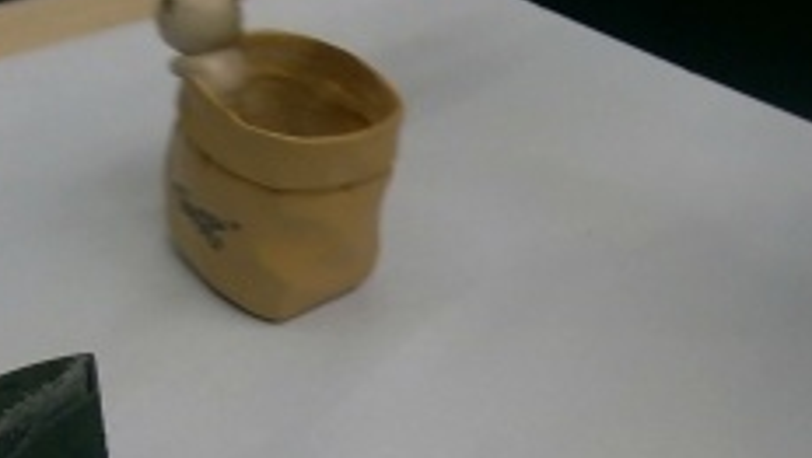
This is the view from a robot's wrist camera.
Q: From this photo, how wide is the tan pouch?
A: 7.4 centimeters
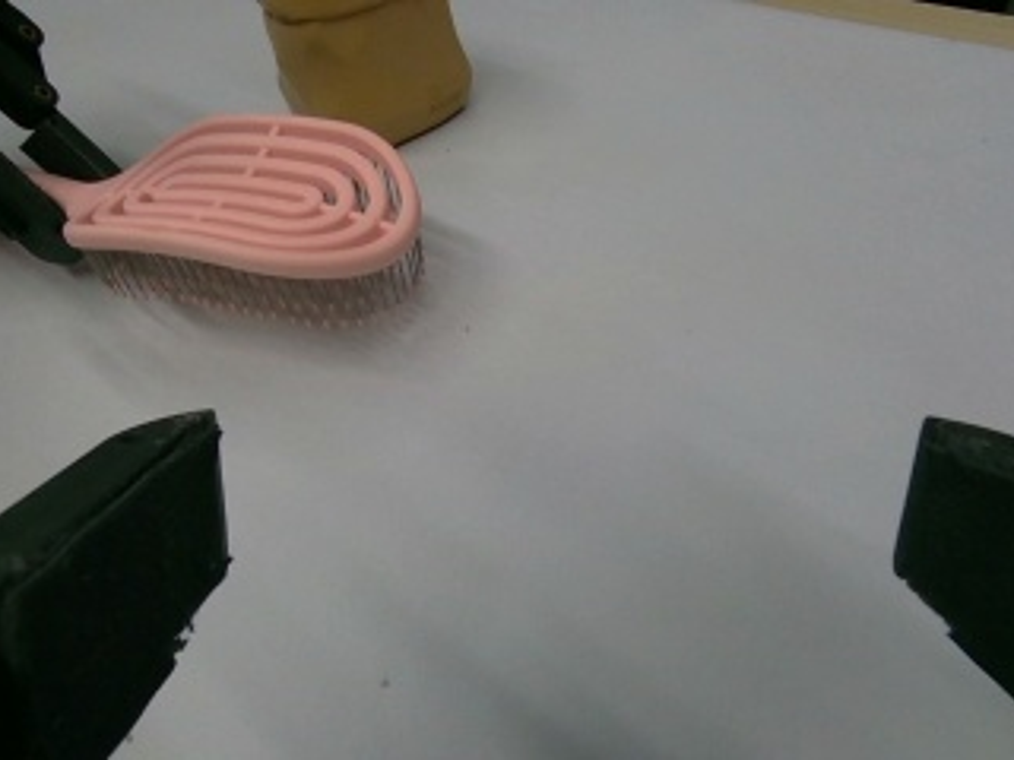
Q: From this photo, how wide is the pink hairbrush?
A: 7.0 centimeters
